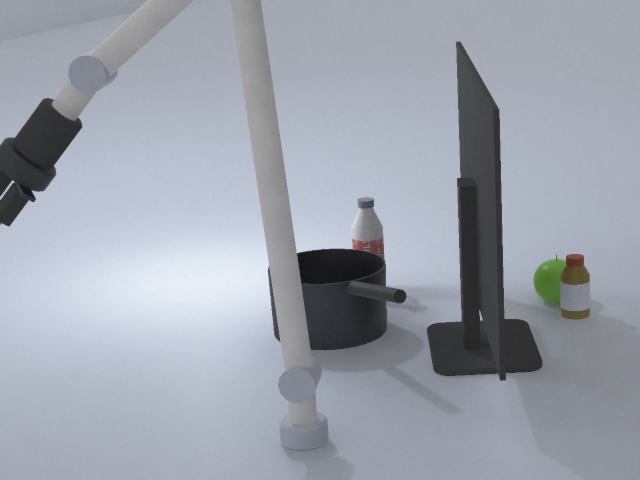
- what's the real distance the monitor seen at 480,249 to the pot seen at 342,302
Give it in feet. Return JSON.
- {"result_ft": 0.8}
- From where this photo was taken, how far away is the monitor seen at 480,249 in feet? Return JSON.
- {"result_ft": 7.0}
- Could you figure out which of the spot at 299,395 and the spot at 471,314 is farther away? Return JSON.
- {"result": "spot at 471,314"}
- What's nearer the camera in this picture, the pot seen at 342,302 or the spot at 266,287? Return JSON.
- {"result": "pot seen at 342,302"}
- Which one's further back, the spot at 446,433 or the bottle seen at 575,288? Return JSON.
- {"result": "bottle seen at 575,288"}
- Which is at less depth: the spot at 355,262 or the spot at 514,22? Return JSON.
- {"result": "spot at 355,262"}
